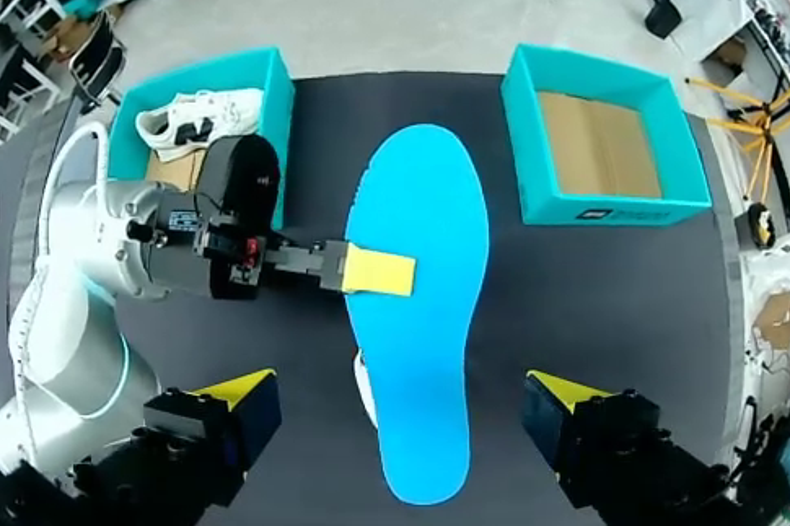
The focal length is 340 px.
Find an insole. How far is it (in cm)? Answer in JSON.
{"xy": [419, 293], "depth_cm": 19.7}
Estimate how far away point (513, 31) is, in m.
1.601
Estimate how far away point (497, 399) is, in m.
0.518
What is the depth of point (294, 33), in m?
1.591
